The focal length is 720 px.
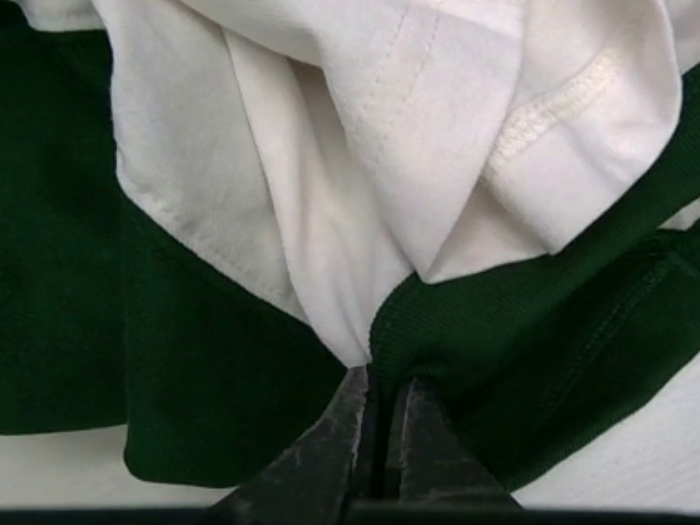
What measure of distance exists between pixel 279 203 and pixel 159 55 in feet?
0.120

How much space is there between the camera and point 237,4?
0.138 m

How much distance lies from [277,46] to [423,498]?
0.305 ft

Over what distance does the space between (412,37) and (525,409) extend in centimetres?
8.8

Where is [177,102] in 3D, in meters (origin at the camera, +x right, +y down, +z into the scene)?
(-0.034, -0.032, 0.150)

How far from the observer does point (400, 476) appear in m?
0.089

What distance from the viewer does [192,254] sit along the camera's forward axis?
16.1 cm

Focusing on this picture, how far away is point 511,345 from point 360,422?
0.052 m

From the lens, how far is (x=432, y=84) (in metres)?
0.131

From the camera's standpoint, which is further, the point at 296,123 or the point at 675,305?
the point at 675,305

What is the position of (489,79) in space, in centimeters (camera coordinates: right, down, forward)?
(2.6, -3.4, 13.1)

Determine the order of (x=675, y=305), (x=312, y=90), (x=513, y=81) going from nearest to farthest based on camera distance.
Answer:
1. (x=513, y=81)
2. (x=312, y=90)
3. (x=675, y=305)

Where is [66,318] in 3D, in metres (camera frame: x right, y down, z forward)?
(-0.066, 0.013, 0.174)

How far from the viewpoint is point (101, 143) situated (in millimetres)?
185

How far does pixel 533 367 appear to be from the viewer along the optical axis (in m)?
0.164

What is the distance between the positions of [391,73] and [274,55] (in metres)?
0.030

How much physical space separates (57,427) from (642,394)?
0.489ft

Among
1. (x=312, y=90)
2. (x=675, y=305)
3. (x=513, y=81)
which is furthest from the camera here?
(x=675, y=305)

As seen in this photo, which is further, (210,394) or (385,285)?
(210,394)

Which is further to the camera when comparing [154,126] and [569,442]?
[569,442]

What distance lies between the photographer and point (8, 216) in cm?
17.5

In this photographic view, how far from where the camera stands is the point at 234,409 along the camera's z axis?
0.172m

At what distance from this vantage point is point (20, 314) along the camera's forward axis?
171 mm
